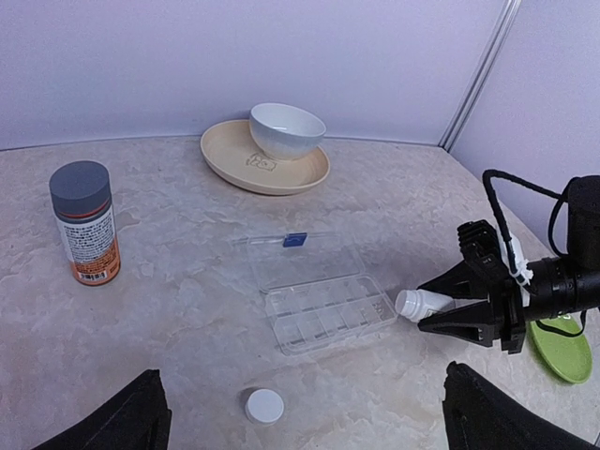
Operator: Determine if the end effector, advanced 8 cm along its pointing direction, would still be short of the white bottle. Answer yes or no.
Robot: Yes
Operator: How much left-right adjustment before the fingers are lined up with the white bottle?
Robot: Right 11.3 cm
